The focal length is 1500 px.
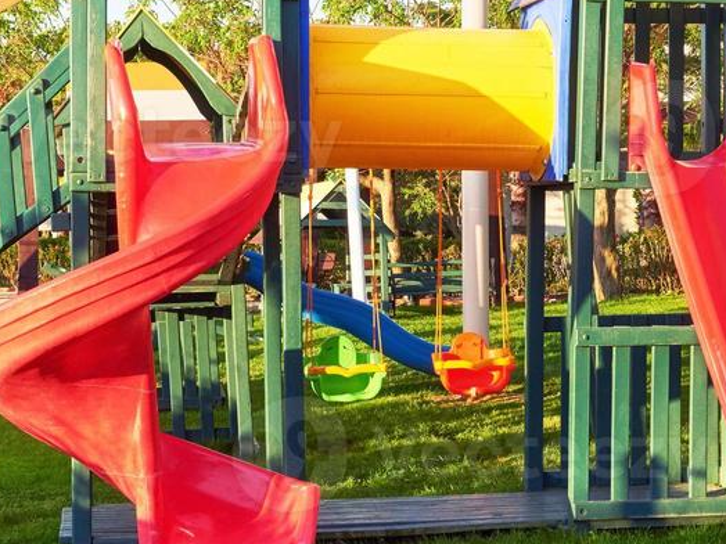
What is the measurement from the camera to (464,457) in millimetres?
9494

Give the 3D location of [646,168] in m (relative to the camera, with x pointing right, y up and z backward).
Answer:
(1.29, 0.47, -6.77)

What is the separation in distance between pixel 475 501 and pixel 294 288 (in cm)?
161

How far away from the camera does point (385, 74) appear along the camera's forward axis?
23.8 feet

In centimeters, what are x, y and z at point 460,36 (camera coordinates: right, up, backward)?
(50, 119, -752)

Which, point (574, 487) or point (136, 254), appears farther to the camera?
point (574, 487)

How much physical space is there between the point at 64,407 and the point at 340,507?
6.91 feet

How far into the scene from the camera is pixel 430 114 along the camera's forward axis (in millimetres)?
7306

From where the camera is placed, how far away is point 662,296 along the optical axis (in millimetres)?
21173

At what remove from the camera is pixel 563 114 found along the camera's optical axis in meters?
7.30

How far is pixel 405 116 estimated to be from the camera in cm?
727

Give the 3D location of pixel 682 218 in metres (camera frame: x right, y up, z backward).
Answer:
(1.37, 0.23, -6.42)

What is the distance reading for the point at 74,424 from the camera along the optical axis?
18.7 feet

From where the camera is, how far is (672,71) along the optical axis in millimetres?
7810

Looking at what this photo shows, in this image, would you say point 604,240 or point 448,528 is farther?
point 604,240

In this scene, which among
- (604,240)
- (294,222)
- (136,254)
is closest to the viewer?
(136,254)

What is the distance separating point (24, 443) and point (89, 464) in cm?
471

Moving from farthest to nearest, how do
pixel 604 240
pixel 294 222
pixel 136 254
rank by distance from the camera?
pixel 604 240 > pixel 294 222 > pixel 136 254

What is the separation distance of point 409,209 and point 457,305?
573cm

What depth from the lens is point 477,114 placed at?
291 inches

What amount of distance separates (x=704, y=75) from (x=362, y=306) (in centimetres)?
557

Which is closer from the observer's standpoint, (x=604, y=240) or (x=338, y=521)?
(x=338, y=521)

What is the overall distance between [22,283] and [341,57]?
11241mm
